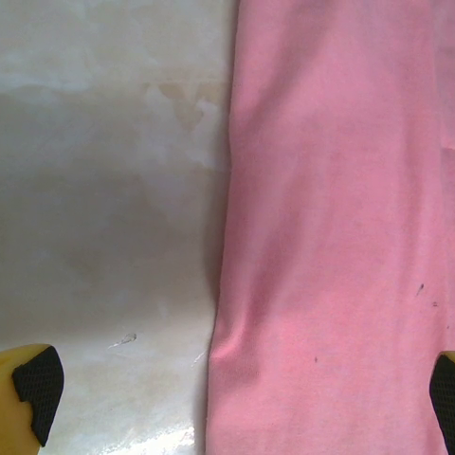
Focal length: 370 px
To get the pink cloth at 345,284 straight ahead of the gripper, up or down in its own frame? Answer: Move down.
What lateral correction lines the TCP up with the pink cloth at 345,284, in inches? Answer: About 2.0 in right, I think.
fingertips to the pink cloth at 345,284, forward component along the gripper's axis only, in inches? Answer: The pink cloth at 345,284 is 3.5 in ahead.
